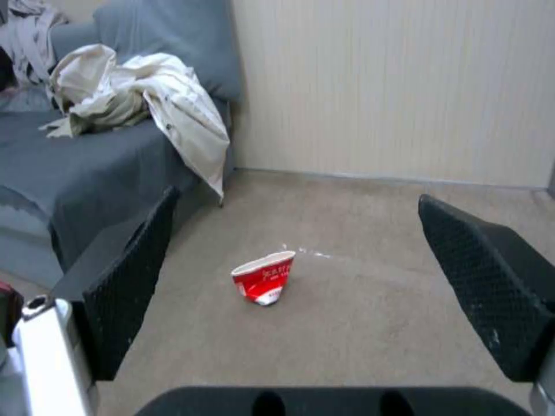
Tell me how far into the scene point (232, 106) sits, measured from the camera.
(A) 27.7 inches
(B) 48.5 inches
B
Is point (304, 301) located more distant from the camera compared to point (286, 89)?
(A) No
(B) Yes
A
how far is point (41, 205) from point (81, 237) in real life
(A) 3.6 inches
(B) 7.4 inches
A
